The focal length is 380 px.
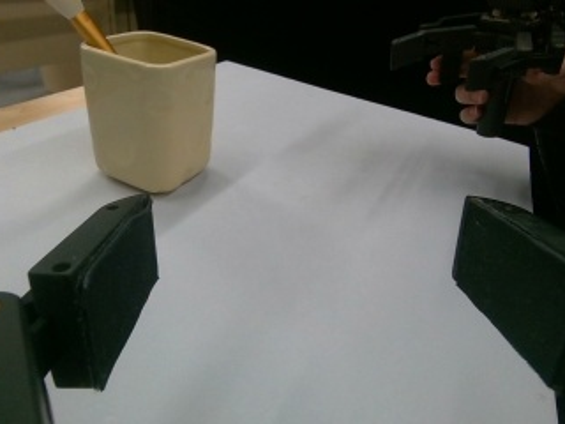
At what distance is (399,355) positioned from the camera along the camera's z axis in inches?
9.22

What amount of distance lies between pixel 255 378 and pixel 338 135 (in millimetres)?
340

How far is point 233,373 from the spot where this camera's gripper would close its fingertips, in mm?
132

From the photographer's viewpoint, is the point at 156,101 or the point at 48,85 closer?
the point at 156,101

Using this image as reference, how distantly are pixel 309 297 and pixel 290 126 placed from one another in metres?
0.273

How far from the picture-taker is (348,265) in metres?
0.293

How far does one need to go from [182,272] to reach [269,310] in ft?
0.213

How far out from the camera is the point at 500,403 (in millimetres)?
219

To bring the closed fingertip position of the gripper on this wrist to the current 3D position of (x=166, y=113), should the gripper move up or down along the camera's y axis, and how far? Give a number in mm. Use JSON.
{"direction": "up", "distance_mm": 74}

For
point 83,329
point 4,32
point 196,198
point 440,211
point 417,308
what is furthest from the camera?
point 4,32

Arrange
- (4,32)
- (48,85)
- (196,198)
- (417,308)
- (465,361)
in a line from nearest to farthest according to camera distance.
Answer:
(465,361)
(417,308)
(196,198)
(4,32)
(48,85)

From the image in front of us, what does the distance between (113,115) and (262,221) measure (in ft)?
0.467

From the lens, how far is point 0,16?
1360mm

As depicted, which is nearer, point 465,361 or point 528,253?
point 528,253

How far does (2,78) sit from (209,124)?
7.925 feet

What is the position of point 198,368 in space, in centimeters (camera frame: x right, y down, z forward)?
(-4.6, 8.5, 20.6)

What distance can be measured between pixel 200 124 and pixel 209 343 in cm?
18.2

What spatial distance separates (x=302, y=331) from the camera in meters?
0.238

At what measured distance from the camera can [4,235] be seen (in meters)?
0.261

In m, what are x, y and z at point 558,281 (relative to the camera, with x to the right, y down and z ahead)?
(0.051, 0.013, 0.072)

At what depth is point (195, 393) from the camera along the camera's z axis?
19.5cm

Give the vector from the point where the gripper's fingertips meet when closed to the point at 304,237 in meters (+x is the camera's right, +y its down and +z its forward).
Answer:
(0.012, 0.019, 0.200)

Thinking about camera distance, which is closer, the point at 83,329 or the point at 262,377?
the point at 83,329

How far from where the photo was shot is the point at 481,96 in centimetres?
37.3

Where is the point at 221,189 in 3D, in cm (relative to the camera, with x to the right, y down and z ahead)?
(-5.6, -2.0, 34.7)

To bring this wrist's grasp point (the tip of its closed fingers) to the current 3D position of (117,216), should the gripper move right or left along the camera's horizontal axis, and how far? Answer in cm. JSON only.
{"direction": "left", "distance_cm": 4.1}

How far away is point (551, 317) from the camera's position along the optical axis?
0.238 feet
